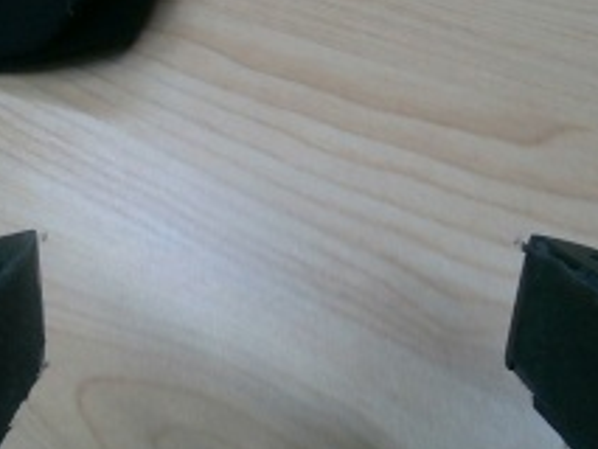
Relative to the camera, the surface at [366, 141] sits at a depth of 18.0 cm.
Of the surface at [596, 245] and the surface at [29, 340], the one with the larger depth is the surface at [596, 245].
From the viewpoint of this photo, the surface at [304, 110] is 18.6 cm away.
The surface at [1, 279] appears at a camera distance of 7.7 cm.
The distance separating the surface at [304, 110] and the surface at [366, 141] is roughly 2.1 cm.
The direct distance between the surface at [214, 63] and the surface at [29, 340] works out to 13.2 cm.
The 3D distance between the surface at [596, 245] and the surface at [1, 279] comes to 14.1 cm.
